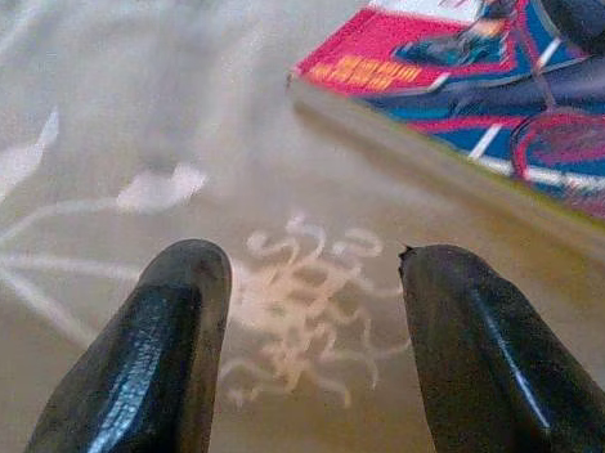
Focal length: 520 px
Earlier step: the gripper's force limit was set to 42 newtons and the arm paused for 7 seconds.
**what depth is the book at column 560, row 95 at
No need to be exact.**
141 millimetres

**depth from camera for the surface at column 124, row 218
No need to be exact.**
145 millimetres

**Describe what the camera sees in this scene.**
Two gripper fingers reach in from the bottom of the view over a beige-grey surface with pale, leaf-like and squiggly patterns. At the upper right is part of a flat, thick item with a colourful printed cover in red, blue and white. The picture is somewhat blurry and grainy.

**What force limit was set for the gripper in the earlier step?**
42 newtons

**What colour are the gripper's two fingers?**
Black

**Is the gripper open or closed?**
Open

